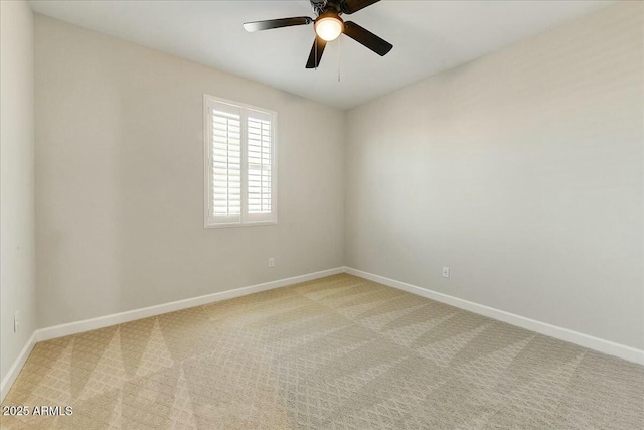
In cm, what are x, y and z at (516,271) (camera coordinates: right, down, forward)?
(196, 57, 276)

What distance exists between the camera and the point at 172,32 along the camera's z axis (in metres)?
2.56

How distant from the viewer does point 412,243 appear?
3727 millimetres

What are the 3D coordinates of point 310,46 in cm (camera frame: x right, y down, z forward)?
(-12, -171, 280)

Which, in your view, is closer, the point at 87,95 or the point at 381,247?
the point at 87,95

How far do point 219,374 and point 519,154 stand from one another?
10.8 ft

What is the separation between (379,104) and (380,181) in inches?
45.4

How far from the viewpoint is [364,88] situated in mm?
3764

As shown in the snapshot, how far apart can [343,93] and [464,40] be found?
65.5 inches

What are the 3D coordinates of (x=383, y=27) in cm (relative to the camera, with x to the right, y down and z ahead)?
(56, -169, 248)

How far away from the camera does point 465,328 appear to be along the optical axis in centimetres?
267

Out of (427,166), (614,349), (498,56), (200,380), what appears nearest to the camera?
(200,380)

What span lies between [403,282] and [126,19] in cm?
414

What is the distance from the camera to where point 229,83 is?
11.0ft

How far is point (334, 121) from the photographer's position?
453cm

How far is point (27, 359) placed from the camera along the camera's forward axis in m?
2.08

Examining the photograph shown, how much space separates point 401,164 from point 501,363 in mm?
2535

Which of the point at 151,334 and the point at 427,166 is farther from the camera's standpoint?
the point at 427,166

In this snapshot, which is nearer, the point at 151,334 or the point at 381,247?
the point at 151,334

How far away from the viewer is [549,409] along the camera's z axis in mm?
1631

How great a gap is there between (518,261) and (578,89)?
5.30 ft

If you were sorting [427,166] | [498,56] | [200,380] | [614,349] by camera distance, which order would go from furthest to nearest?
1. [427,166]
2. [498,56]
3. [614,349]
4. [200,380]

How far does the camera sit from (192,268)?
10.3ft
